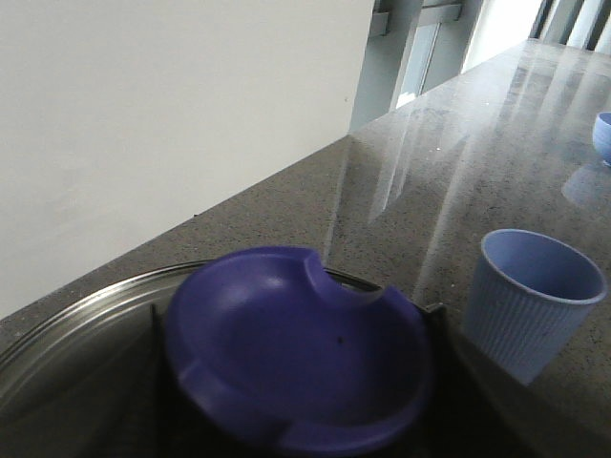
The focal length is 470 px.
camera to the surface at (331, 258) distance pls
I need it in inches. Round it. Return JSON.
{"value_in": 19}
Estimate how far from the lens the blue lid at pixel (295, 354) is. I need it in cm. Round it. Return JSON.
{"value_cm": 12}
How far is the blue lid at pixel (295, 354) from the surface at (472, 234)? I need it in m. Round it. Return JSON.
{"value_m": 0.48}
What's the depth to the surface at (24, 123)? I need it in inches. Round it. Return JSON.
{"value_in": 12}
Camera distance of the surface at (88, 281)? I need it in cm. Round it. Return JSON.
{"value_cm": 38}
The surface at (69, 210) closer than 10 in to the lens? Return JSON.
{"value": false}
